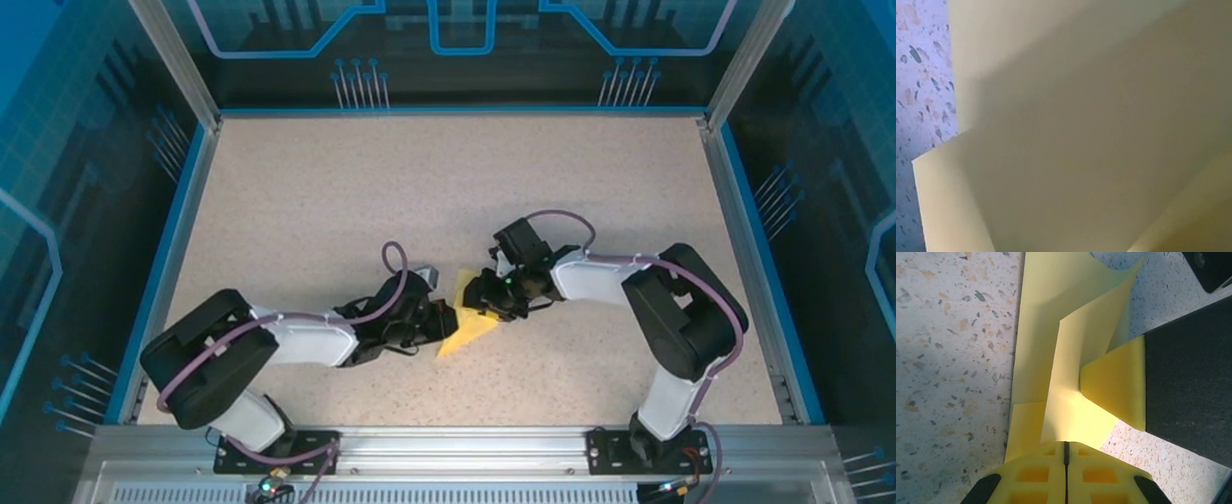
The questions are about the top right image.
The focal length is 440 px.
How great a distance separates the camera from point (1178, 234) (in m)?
0.080

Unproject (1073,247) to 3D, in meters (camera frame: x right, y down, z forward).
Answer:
(0.002, 0.026, 0.096)

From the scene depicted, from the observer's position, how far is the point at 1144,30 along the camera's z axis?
6.9 centimetres

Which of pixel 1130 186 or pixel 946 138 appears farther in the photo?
pixel 946 138

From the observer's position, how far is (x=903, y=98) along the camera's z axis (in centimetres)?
12.5

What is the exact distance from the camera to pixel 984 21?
0.303 ft

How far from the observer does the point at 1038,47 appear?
8.5 centimetres

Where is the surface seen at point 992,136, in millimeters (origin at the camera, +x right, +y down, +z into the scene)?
(-16, 2, 101)

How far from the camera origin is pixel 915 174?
0.134m

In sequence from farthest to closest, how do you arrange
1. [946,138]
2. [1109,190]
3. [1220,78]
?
[946,138] → [1109,190] → [1220,78]

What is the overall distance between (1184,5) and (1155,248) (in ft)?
0.152

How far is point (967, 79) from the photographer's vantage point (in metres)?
0.103

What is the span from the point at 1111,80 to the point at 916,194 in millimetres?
87

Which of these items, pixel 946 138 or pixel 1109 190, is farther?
pixel 946 138

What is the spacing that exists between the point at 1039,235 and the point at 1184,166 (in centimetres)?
4.1

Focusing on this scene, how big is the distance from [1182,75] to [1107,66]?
0.045 feet

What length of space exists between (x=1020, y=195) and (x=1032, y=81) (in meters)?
0.027

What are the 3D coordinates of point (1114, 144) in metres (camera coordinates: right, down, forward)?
(0.009, 0.003, 0.080)

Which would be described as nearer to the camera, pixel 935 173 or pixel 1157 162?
pixel 1157 162

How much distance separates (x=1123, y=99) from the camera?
7.6 cm

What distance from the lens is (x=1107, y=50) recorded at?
74 millimetres

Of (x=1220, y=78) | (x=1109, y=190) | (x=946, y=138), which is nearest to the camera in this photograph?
(x=1220, y=78)
